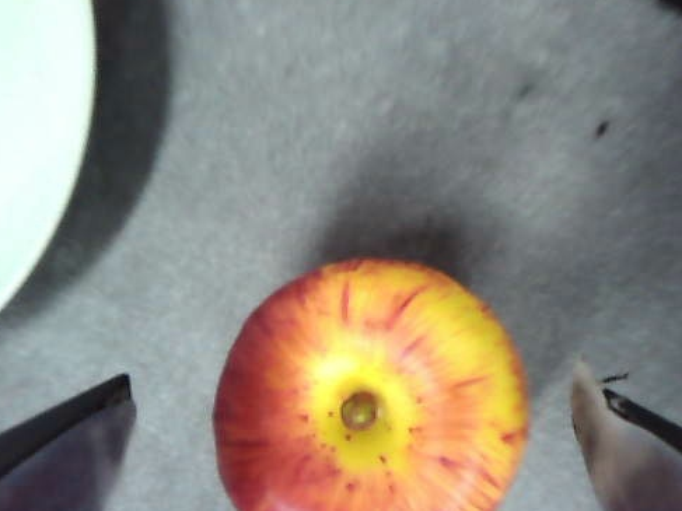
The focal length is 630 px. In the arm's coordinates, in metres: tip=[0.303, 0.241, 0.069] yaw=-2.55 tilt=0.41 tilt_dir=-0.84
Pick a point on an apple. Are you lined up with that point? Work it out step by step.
Apple: at (371, 409)
Going straight down, the gripper lands at: (359, 392)
Offset right in the image: about 0.003 m
Offset up in the image: about -0.002 m
Image right, in the arm's axes = (cos(yaw), sin(yaw)) = (cos(-2.55), sin(-2.55)) = (-0.830, -0.558)
Image up, in the arm's axes = (-sin(yaw), cos(yaw)) = (0.558, -0.830)
Move = offset right * image right + offset up * image up = 0.003 * (-0.830, -0.558) + (-0.002) * (0.558, -0.830) = (-0.004, 0.000) m
Goal = tip + move = (0.303, 0.241) + (-0.004, 0.000) = (0.299, 0.241) m
Length of the move = sqrt((-0.004)^2 + 0.000^2) = 0.004 m
Lined up (within 0.02 m)? 0.004 < 0.02, so yes
